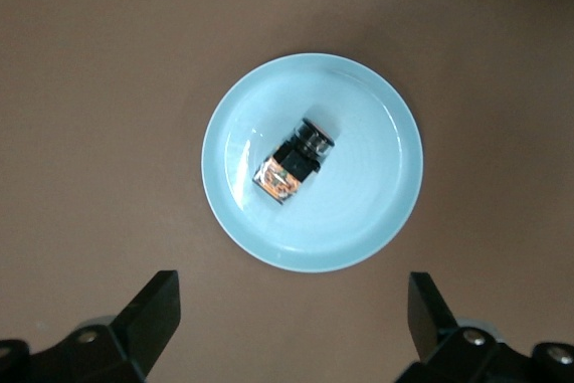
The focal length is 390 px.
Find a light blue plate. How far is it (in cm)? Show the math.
Position in the image: (352, 206)
Endpoints: (234, 85), (389, 240)
Size in the image = sqrt((389 - 234)**2 + (240 - 85)**2) = 219 px
Real size ~ 18.6 cm
Depth = focal length * real size / size in the image = 390 * 18.6 / 219 = 33.1 cm
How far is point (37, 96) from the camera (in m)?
0.33
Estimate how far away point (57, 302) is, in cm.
35.1
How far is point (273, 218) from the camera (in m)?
0.34
